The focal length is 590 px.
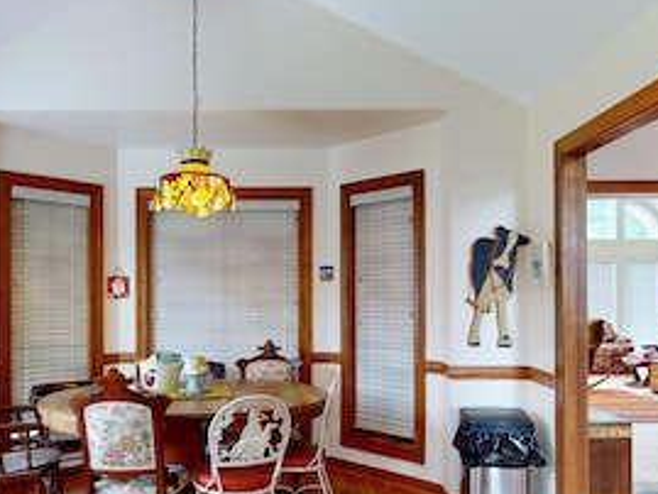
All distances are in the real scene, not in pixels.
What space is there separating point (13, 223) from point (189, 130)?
1.46m

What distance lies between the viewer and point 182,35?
397 cm

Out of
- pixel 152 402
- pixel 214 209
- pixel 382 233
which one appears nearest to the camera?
pixel 152 402

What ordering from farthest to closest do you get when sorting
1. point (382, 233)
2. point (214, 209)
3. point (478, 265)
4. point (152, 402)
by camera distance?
point (382, 233), point (478, 265), point (214, 209), point (152, 402)

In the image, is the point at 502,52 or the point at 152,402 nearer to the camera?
the point at 152,402

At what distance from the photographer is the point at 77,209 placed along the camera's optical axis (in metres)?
4.62

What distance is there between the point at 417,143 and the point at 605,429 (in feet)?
7.42

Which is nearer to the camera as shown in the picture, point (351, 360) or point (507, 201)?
point (507, 201)

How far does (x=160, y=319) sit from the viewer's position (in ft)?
15.8

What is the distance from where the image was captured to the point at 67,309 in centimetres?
452

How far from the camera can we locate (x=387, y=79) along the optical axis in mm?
3998

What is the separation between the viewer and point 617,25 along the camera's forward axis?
2.85 m

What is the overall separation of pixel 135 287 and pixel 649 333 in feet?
30.9

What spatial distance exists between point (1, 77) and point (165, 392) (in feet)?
7.70

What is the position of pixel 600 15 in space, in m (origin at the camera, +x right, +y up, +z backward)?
(1.21, 1.02, -2.82)

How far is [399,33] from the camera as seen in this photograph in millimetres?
3857

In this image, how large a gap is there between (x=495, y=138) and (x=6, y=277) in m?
3.50

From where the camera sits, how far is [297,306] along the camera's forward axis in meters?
4.85

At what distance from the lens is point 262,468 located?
9.42 ft

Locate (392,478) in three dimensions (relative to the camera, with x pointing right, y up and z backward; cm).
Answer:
(46, -173, -430)

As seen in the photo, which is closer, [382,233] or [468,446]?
[468,446]

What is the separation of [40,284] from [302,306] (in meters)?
2.03

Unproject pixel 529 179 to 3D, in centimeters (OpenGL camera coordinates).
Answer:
(130, 42, -399)
